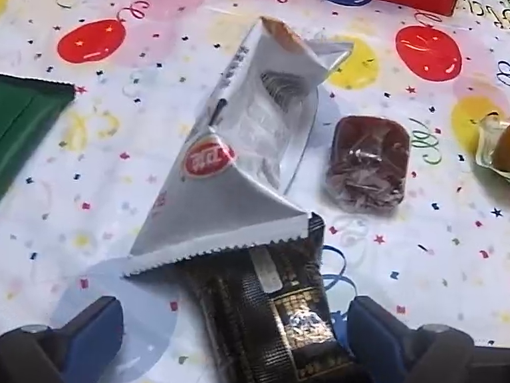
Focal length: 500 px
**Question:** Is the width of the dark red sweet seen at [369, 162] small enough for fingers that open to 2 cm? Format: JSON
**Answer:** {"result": false}

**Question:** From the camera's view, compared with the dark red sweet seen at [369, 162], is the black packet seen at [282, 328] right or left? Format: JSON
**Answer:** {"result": "left"}

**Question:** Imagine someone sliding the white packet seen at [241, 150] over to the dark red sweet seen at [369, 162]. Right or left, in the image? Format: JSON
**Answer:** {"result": "right"}

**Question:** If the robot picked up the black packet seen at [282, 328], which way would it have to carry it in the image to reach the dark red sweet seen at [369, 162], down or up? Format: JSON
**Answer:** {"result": "up"}

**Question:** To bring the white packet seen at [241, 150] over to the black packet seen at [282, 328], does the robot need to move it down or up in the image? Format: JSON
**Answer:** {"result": "down"}

